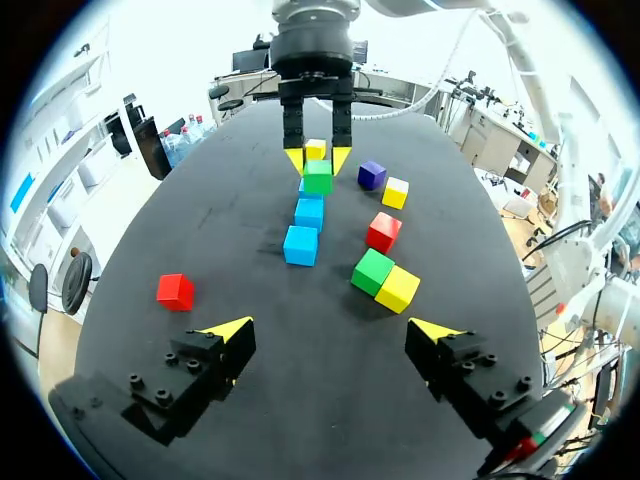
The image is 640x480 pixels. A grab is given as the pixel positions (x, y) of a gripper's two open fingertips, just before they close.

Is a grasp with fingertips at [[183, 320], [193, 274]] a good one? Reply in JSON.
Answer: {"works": true}

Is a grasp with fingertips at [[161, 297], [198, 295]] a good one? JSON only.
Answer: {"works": true}

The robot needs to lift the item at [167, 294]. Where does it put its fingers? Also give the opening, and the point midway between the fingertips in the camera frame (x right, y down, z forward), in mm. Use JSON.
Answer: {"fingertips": [[173, 322], [187, 272]], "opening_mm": 62, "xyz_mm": [-165, 57, 185]}

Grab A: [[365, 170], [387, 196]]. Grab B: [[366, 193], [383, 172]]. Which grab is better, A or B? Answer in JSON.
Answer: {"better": "B", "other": "blocked"}

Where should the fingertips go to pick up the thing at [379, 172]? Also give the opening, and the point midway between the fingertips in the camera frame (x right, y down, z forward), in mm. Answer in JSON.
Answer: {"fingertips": [[353, 174], [389, 184]], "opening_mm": 61, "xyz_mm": [66, -103, 318]}

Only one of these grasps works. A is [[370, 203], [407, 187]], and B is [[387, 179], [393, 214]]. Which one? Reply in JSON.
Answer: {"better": "A", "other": "blocked"}

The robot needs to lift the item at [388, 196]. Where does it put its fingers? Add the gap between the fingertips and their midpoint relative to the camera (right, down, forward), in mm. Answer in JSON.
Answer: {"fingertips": [[376, 192], [410, 203]], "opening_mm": 52, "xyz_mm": [94, -69, 294]}

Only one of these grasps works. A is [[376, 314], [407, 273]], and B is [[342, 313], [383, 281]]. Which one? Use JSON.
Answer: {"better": "A", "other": "finger_hits_object"}

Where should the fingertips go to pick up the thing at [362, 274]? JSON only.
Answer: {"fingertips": [[358, 309], [391, 257]]}

